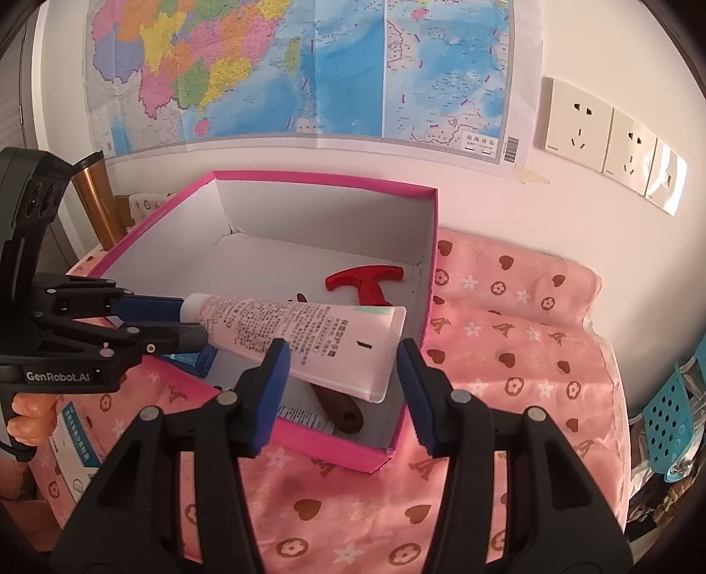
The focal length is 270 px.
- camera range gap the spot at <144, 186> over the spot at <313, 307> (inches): 12.4
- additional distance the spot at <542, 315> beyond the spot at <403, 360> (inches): 7.0
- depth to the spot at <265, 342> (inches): 5.3
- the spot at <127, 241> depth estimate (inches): 8.7
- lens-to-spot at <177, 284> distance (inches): 12.1
